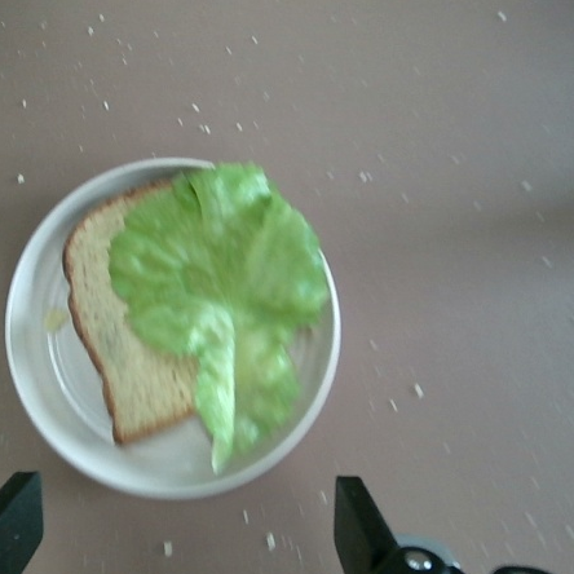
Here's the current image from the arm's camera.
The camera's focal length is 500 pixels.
Would a 30cm slot accommodate the crinkled green lettuce leaf widthwise? Return a boolean. -> true
what depth is the crinkled green lettuce leaf at
In cm, please. -> 29.3cm
